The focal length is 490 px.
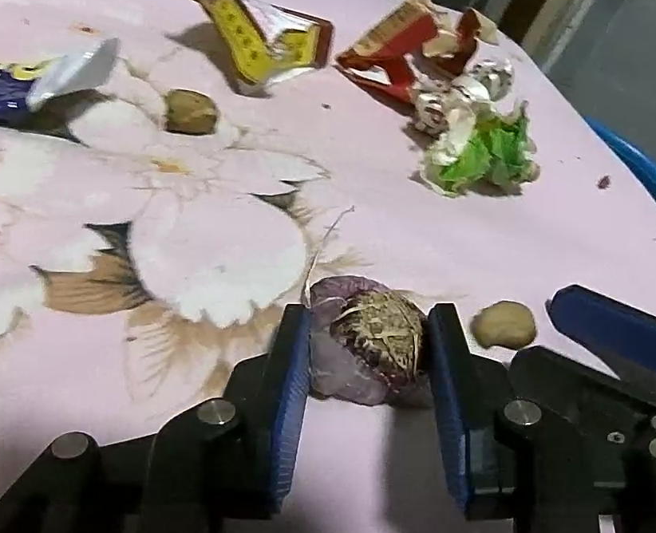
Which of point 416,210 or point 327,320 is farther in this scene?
point 416,210

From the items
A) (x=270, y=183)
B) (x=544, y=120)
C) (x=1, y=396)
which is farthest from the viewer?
(x=544, y=120)

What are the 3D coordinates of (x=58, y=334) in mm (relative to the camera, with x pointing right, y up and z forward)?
(-65, -19, 106)

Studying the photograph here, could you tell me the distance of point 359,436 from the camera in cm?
11.4

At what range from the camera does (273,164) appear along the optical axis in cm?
16.4

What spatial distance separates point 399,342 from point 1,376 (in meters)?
0.095

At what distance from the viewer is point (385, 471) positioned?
0.110 meters

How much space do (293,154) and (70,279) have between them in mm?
91

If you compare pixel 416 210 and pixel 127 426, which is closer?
pixel 127 426

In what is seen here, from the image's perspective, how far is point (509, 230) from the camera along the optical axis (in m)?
0.182

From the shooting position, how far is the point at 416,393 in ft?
0.390

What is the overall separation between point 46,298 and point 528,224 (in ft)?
0.577

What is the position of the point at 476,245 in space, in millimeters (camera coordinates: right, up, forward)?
(52, 7, 167)

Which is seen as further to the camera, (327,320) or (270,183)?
(270,183)

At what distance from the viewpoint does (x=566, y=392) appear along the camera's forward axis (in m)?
0.121

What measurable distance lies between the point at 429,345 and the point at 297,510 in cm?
5.0

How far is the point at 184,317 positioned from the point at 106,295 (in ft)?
0.070

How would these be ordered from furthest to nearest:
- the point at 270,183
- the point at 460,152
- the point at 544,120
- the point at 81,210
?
the point at 544,120
the point at 460,152
the point at 270,183
the point at 81,210

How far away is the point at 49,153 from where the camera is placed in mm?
136

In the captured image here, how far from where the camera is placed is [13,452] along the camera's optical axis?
8.7cm

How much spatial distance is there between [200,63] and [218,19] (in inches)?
0.91

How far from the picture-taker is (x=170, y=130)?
166 mm

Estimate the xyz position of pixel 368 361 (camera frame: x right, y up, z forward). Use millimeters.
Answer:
(9, -22, 111)
